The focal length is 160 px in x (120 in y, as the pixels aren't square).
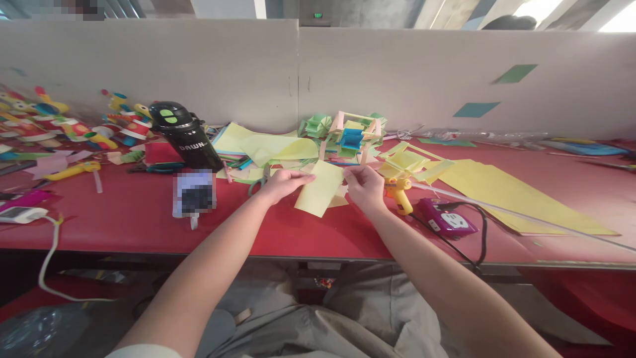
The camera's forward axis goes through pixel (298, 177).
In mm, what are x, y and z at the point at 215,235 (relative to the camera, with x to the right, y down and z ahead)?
(-130, 121, 243)

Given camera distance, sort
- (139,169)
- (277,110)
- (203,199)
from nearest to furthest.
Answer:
(203,199), (139,169), (277,110)

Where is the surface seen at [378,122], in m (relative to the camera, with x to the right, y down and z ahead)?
(0.258, -0.238, 0.503)

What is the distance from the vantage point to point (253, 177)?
0.45m

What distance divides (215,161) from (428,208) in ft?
1.84

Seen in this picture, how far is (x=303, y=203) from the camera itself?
30.9cm

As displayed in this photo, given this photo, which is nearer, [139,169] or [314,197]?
[314,197]

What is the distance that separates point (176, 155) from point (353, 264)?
0.67 m

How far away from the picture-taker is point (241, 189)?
42.0 centimetres

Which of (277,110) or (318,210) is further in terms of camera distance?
(277,110)

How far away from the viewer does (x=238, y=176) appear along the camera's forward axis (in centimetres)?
45.1

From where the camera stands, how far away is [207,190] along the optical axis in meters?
0.35

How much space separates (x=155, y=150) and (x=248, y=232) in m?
0.46

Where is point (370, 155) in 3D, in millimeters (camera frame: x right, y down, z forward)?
(252, -101, 547)

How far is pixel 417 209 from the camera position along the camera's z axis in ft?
1.19

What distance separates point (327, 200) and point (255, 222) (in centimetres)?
14.4

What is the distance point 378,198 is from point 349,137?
24.0 centimetres

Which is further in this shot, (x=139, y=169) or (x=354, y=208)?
(x=139, y=169)

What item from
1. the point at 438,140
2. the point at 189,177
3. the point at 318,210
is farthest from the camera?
the point at 438,140

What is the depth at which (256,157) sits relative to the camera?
50.6 centimetres

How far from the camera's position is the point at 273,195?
11.51 inches

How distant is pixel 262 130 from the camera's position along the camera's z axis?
67.0 cm

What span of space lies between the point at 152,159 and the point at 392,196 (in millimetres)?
670
